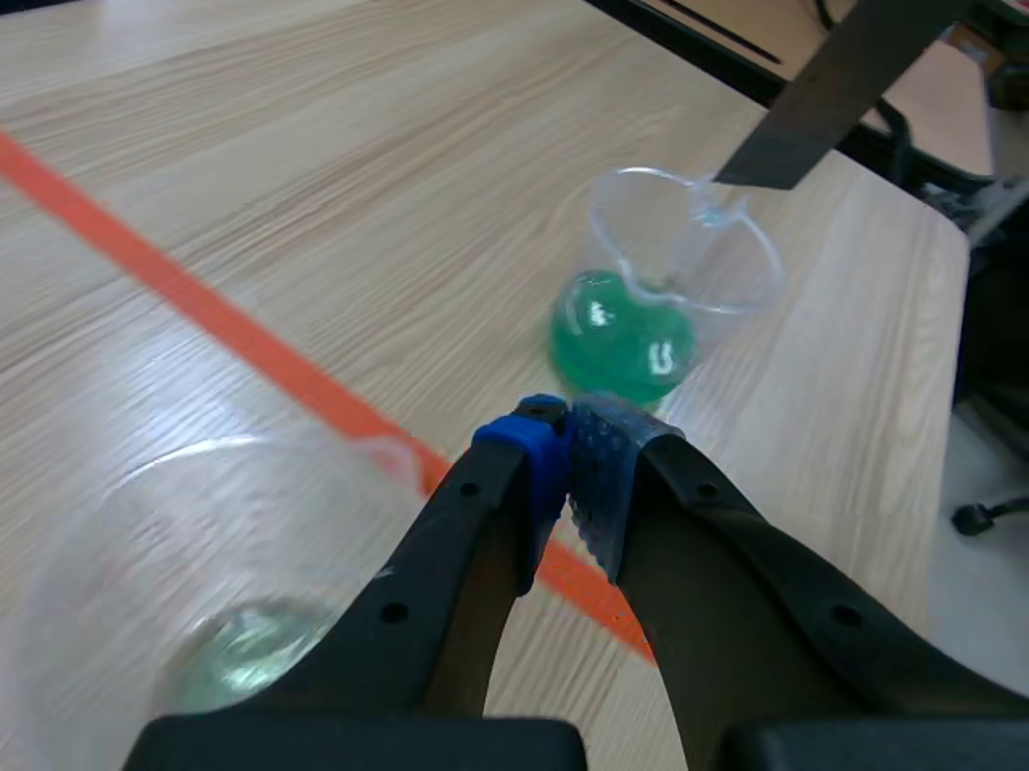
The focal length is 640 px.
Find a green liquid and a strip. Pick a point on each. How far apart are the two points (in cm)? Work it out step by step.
Green liquid: at (623, 346), depth ≈ 28.9 cm
Strip: at (262, 349), depth ≈ 28.1 cm
Offset across the image ≈ 16.2 cm
Depth offset = 28.9 - 28.1 = 0.8 cm
Straight-line distance = √(offset across the image² + depth offset²) = √(16.2² + 0.8²) = 16.2 cm
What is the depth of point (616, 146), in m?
0.475
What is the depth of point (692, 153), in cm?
50.4
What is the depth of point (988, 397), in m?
1.754
